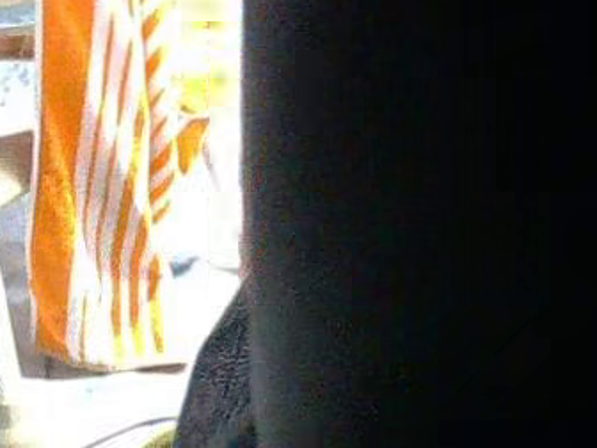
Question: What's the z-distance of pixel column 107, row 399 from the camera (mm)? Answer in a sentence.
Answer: Pixel column 107, row 399 lies at roughly 1041 mm from the camera.

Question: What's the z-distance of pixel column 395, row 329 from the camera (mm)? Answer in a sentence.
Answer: Pixel column 395, row 329 lies at roughly 55 mm from the camera.

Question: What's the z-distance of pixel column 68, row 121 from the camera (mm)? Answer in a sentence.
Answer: Pixel column 68, row 121 lies at roughly 875 mm from the camera.

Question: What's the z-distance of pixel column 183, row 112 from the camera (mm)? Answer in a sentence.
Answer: Pixel column 183, row 112 lies at roughly 1021 mm from the camera.

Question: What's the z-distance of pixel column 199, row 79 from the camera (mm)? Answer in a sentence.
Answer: Pixel column 199, row 79 lies at roughly 1028 mm from the camera.

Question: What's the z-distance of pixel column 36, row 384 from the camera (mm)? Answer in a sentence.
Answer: Pixel column 36, row 384 lies at roughly 1044 mm from the camera.

